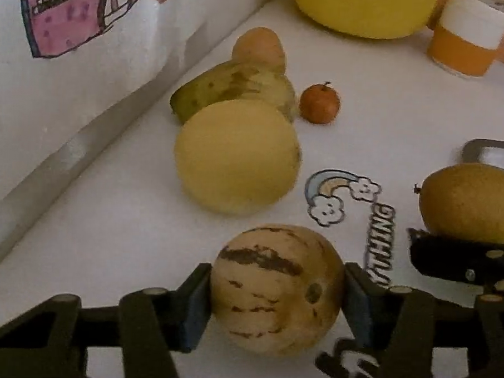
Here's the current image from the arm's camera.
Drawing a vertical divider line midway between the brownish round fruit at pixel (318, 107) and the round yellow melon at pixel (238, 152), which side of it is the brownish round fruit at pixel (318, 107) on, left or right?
right
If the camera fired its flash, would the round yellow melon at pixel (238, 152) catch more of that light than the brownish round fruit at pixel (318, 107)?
yes
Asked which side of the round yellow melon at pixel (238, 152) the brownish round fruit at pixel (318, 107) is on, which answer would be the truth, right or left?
right
